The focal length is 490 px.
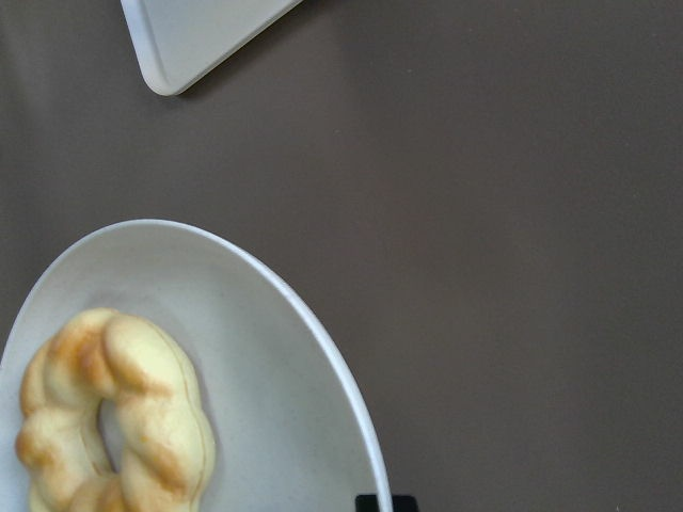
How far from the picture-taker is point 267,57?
0.366 m

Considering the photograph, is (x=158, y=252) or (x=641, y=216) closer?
(x=158, y=252)

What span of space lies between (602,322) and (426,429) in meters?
0.129

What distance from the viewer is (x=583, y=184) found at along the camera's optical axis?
26.6 centimetres

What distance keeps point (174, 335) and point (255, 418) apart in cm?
4.5

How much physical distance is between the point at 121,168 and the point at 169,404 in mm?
349

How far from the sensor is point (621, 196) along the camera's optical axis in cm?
25.7

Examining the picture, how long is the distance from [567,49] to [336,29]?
14.9 centimetres

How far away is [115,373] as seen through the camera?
180 mm

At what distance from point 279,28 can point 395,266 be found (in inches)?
7.60

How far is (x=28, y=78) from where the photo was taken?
0.533m

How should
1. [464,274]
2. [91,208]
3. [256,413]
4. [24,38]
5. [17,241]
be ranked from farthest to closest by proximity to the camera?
1. [17,241]
2. [24,38]
3. [91,208]
4. [464,274]
5. [256,413]

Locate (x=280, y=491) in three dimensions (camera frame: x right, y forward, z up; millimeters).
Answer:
(-21, 166, -80)

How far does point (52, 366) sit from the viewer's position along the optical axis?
19.6 centimetres

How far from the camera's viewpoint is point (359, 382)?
346 millimetres

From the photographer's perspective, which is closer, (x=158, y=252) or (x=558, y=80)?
(x=158, y=252)

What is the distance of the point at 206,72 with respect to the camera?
39.4cm

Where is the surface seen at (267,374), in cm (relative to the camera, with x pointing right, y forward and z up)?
(-2.6, 16.8, -4.1)

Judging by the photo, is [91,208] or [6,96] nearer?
[91,208]

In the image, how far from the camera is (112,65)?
457 millimetres

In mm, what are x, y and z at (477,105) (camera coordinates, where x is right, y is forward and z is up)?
(79, 291, 88)

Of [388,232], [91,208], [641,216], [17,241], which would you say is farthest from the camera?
[17,241]

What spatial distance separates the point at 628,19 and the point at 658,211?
0.099m
